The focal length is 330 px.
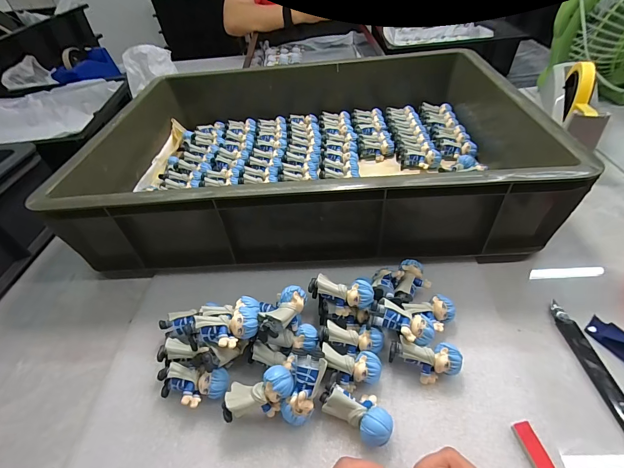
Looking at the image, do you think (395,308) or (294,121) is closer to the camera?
(395,308)

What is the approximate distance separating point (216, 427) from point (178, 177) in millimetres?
394

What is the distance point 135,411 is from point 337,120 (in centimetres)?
55.7

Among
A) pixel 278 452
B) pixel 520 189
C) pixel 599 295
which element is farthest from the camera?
pixel 599 295

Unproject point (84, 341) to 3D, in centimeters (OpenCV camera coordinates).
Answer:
(-25.8, 12.2, 37.2)

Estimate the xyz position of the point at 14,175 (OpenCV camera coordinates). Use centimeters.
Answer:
(-40.2, -8.0, 44.2)

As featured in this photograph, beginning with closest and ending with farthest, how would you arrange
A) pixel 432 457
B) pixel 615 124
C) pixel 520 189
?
pixel 432 457
pixel 520 189
pixel 615 124

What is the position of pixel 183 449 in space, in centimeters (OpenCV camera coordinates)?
(-11.1, 18.5, 28.1)

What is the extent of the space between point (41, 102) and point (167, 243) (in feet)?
2.055

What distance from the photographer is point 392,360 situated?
0.318m

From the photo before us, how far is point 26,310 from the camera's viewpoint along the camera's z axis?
16.29 inches

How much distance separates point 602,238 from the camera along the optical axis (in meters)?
0.414

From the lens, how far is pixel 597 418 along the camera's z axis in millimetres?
274

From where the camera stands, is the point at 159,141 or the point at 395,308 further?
the point at 159,141

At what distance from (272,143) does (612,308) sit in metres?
0.526

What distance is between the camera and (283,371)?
0.927 ft

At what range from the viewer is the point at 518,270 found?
1.267 ft

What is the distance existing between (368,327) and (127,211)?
11.25 inches

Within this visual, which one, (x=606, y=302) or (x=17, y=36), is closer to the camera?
(x=606, y=302)

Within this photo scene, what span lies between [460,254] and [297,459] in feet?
0.945

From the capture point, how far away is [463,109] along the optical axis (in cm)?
62.1

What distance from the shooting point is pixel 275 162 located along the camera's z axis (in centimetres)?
55.5

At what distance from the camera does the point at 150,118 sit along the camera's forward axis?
58.4 cm
